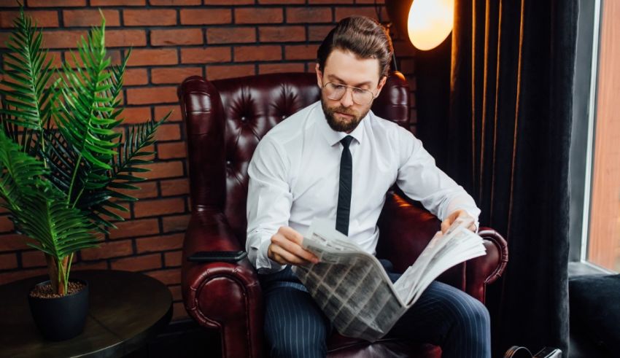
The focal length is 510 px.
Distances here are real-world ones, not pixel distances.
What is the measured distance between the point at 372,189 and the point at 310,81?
20.6 inches

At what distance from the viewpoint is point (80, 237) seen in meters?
1.18

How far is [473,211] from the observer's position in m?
1.41

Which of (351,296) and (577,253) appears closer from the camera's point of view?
(351,296)

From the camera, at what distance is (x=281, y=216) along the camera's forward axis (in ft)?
4.56

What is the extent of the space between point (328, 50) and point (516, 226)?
32.4 inches

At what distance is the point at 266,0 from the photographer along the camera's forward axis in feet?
6.86

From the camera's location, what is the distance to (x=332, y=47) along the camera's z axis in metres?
1.44

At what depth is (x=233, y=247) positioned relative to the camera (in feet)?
4.39

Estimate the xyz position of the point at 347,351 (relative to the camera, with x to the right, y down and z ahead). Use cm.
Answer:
(9, 41, 121)

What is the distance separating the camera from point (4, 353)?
1134 mm

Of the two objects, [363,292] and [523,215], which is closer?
[363,292]

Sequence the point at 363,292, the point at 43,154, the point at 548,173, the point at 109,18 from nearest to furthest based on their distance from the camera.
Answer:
the point at 363,292, the point at 43,154, the point at 548,173, the point at 109,18

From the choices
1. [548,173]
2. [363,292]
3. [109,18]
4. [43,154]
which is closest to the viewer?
[363,292]

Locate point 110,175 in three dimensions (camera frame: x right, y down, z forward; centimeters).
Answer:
(-56, -1, 141)

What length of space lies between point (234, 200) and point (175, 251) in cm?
58

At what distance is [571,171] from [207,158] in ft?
4.26

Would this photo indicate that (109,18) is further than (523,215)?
Yes

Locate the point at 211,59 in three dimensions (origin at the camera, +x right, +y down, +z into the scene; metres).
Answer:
(-0.40, -0.49, 2.06)

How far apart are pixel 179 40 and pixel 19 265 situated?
1.09 metres

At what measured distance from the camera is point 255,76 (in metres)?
1.83

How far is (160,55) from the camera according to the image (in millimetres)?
2004

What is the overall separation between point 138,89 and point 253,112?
21.1 inches
